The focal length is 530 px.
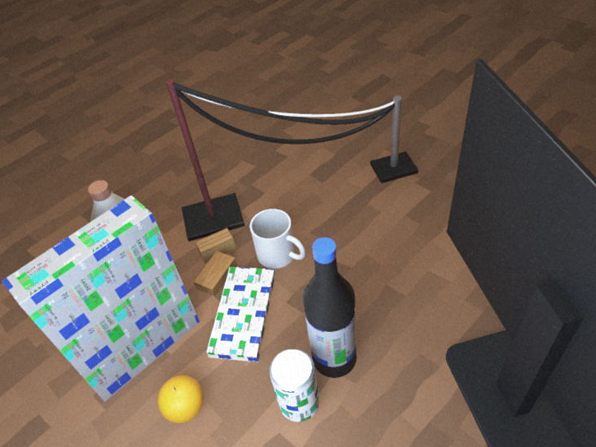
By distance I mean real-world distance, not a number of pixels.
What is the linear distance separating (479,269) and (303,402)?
0.35m

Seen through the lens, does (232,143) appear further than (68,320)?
Yes

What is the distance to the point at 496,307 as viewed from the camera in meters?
0.83

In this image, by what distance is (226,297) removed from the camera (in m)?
0.98

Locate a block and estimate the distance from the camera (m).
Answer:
(214, 273), 1.022 m

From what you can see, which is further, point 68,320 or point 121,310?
point 121,310

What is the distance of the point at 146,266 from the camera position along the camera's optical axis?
801 mm

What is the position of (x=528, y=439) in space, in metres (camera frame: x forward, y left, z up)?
(0.783, -0.337, -0.315)

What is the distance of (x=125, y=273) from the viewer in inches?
30.53

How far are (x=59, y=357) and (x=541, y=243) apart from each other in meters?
0.83

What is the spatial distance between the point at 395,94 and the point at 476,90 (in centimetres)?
69.2

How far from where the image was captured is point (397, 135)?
3.670ft

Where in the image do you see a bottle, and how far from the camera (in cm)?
(330, 314), 74.1 cm

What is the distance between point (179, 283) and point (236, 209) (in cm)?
30.1

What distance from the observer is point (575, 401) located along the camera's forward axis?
26.47 inches

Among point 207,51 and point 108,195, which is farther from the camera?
point 207,51

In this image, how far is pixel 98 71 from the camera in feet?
5.31

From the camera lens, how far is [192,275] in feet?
3.46

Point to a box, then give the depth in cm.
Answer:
(242, 315), 95.6 cm

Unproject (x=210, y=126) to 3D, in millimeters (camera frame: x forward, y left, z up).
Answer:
(1376, 230, 256)
